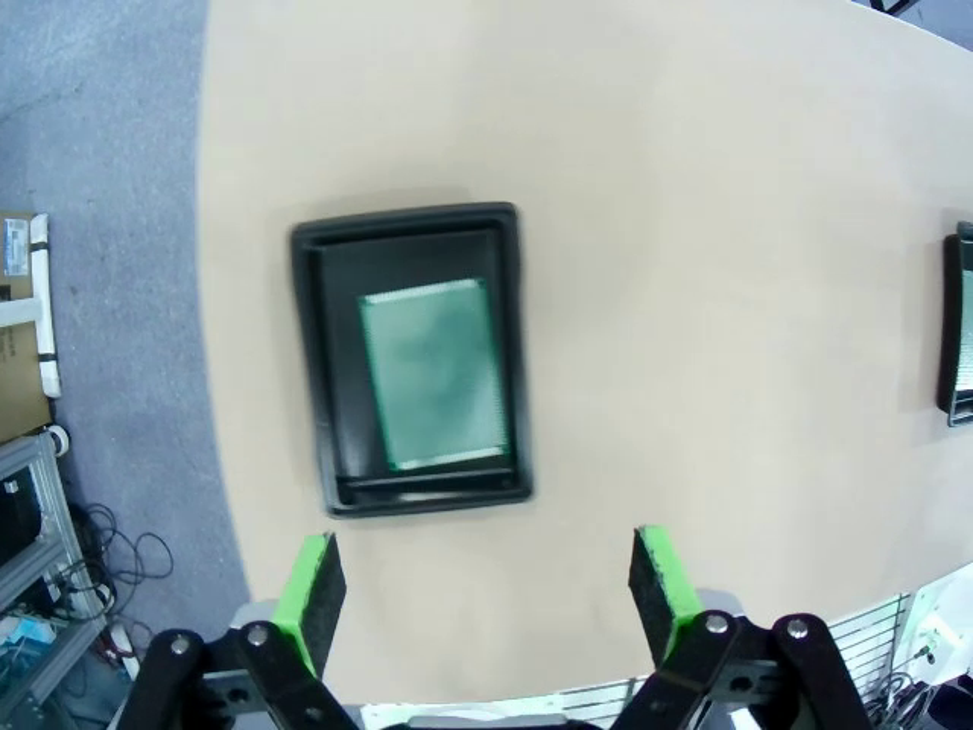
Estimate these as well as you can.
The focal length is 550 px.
<question>How long is the shallow black plastic tray at x=353, y=257 in actual size?</question>
<answer>19 cm</answer>
<question>Please work out how wide the shallow black plastic tray at x=353, y=257 is.</question>
<answer>13 cm</answer>
